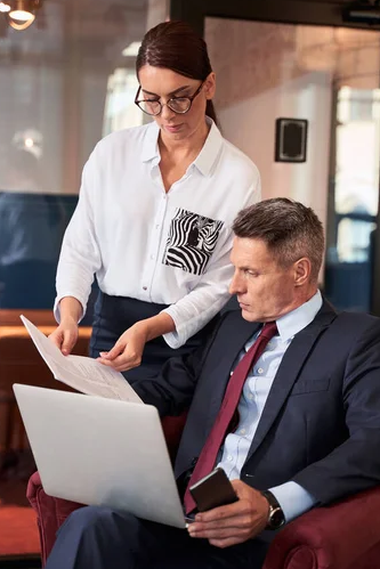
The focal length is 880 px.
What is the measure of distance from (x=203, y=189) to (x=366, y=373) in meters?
0.75

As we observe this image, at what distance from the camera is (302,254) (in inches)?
87.2

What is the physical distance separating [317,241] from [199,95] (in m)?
0.52

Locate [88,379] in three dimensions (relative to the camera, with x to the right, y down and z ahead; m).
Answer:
(-0.24, 0.22, 2.07)

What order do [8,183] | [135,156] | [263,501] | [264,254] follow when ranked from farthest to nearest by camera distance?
1. [8,183]
2. [135,156]
3. [264,254]
4. [263,501]

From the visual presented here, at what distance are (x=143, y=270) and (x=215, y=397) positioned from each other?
1.51ft

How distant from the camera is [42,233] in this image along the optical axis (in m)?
3.37

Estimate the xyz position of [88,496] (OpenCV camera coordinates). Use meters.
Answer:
(-0.23, 0.49, 2.00)

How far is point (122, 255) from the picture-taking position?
2.57 meters

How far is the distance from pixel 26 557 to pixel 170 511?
70.1 inches

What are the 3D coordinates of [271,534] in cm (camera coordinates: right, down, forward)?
(19, 60, 210)

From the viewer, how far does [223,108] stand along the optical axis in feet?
11.2

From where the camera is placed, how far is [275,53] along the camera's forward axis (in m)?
3.48

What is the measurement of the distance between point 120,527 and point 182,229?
0.92 meters

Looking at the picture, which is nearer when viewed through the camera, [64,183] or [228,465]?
[228,465]

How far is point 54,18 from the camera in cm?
333

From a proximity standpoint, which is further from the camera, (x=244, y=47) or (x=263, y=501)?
(x=244, y=47)

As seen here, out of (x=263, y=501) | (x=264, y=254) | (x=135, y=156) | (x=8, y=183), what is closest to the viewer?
(x=263, y=501)

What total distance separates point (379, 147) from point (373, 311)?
68cm

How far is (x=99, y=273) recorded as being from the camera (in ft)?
8.81

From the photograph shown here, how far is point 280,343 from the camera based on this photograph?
2297 millimetres

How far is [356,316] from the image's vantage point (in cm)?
225
